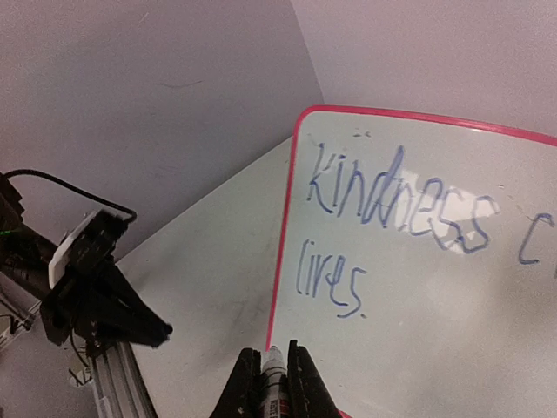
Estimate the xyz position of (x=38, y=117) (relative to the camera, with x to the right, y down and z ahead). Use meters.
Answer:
(-0.495, -0.196, 0.484)

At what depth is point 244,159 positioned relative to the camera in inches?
32.12

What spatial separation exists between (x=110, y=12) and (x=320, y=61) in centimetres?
56.2

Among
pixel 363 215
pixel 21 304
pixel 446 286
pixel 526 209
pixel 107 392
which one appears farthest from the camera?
pixel 21 304

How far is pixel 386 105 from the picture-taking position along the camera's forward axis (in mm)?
677

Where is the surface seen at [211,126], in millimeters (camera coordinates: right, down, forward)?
(-150, -210, 725)

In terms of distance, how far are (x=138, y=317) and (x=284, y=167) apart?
549 mm

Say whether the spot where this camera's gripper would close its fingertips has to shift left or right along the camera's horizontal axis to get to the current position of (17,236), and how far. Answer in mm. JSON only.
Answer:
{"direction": "left", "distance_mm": 225}

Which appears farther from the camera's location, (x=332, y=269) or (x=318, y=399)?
(x=332, y=269)

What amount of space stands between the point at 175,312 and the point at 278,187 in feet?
1.138

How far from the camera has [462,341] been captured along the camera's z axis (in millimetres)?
182

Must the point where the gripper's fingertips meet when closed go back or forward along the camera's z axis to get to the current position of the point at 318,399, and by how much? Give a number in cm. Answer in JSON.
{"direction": "back", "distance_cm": 3.2}

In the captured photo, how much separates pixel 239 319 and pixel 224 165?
1.485 ft

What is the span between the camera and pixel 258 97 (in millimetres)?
763

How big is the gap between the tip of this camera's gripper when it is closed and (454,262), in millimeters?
160

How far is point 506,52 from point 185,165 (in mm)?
728

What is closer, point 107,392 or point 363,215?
point 363,215

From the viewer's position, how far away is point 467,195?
0.177m

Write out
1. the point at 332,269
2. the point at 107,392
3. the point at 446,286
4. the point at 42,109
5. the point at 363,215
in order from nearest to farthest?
the point at 446,286
the point at 363,215
the point at 332,269
the point at 107,392
the point at 42,109

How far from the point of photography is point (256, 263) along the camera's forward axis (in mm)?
522

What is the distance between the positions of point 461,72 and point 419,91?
125 mm

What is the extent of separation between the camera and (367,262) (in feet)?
0.784

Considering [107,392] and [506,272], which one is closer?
[506,272]

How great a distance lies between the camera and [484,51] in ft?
1.234

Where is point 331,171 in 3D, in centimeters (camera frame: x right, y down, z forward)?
(5.1, -3.4, 25.4)

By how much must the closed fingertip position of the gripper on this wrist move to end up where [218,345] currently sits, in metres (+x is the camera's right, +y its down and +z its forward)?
(-0.084, 0.154, 0.325)

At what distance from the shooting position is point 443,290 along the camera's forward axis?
194 millimetres
